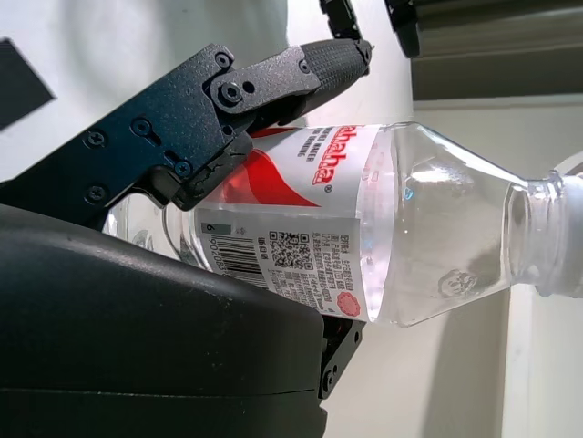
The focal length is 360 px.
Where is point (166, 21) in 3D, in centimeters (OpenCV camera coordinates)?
(-8.6, -12.8, 23.0)

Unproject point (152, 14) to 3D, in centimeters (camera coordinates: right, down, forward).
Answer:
(-9.1, -12.8, 22.0)

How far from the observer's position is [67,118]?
18.0 centimetres

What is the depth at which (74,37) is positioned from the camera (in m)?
0.181

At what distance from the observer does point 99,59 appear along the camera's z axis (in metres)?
0.193

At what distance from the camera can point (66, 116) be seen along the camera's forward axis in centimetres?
17.9

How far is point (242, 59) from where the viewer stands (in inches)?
11.78

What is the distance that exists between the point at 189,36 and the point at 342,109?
0.294m

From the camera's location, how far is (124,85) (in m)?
0.206

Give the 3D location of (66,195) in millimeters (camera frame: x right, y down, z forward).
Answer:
(-43, -4, 66)

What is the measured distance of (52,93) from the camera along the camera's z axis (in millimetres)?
173

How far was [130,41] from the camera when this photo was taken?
0.685 feet

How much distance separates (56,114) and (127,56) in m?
0.058

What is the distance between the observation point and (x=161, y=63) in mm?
228
